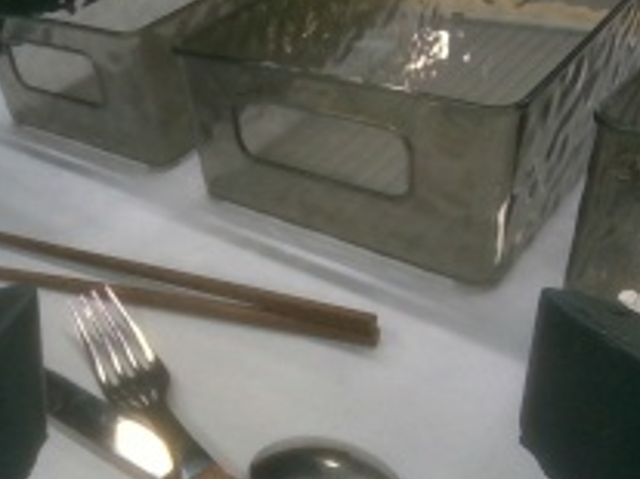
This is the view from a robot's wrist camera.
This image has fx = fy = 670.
Compute the depth of the fork at (131, 372) in camera coordinates. [inches] -> 9.5 inches
At what distance from the camera does point (505, 227) appear? [inches] -> 10.0 inches
What's the camera's distance to point (558, 208)? [inches] -> 11.9 inches
